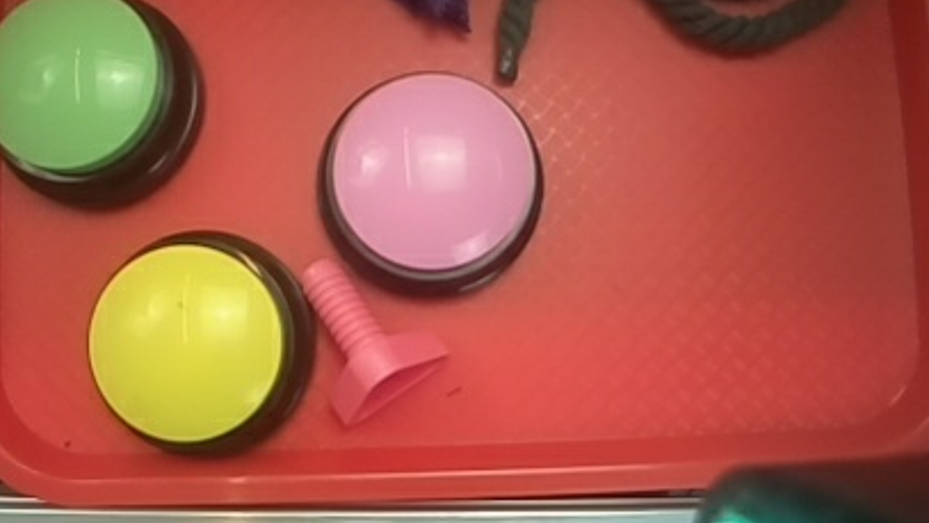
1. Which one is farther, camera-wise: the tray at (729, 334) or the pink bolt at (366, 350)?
The tray, it's more distant.
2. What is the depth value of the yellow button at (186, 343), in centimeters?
Looks like 26.4 centimeters.
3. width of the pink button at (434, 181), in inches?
About 3.2 inches across.
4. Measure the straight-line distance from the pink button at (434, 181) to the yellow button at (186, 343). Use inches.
approx 4.2 inches
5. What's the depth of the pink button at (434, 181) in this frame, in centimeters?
It's roughly 27.6 centimeters from the lens.
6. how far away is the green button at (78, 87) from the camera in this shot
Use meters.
About 0.272 meters.
